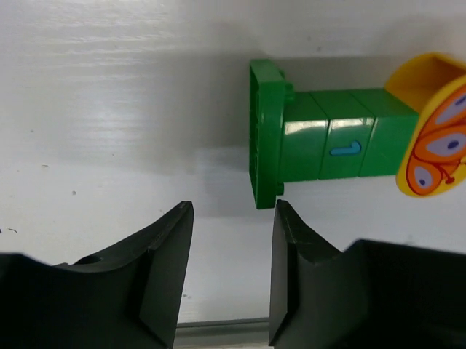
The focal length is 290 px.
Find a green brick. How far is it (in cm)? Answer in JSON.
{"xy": [395, 119], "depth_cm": 11.6}
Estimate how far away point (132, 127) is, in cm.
14.4
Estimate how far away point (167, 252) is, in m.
0.100
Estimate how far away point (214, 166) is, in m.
0.161
